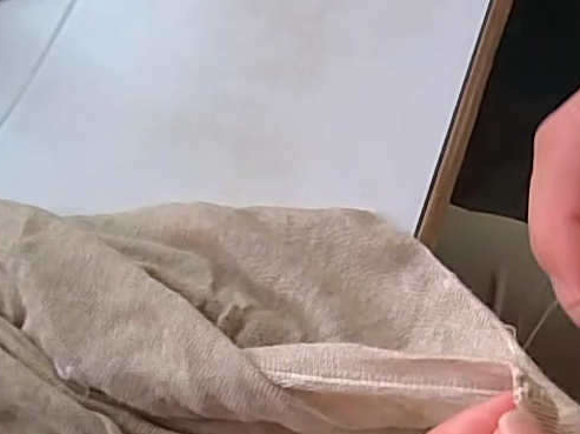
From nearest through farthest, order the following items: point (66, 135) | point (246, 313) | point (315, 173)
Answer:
point (246, 313), point (315, 173), point (66, 135)

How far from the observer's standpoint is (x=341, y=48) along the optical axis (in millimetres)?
319

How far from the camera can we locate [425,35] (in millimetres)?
314

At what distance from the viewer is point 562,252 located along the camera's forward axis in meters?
0.142

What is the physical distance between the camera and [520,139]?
1020 millimetres

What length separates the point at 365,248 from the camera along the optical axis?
268 millimetres

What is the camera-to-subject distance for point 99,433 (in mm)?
228

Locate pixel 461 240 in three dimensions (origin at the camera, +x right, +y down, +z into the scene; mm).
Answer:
(122, 17, 468)

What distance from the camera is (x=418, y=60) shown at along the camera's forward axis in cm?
31.1

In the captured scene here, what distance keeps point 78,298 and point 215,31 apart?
0.155 metres

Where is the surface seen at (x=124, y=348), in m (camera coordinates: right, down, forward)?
(-0.054, 0.044, 0.233)

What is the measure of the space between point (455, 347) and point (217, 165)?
13.8 centimetres

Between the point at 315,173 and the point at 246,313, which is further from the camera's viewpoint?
the point at 315,173

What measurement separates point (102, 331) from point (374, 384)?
0.103 meters

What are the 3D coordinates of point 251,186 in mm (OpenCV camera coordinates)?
(-16, -13, 305)

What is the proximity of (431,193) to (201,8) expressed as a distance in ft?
0.494

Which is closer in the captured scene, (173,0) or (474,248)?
(173,0)

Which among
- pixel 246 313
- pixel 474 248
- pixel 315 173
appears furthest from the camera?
pixel 474 248

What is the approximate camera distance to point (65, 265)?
0.828ft

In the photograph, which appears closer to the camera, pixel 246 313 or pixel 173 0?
pixel 246 313

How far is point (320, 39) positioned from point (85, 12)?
12.0cm

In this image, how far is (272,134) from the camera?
308 mm

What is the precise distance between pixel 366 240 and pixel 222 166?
79mm
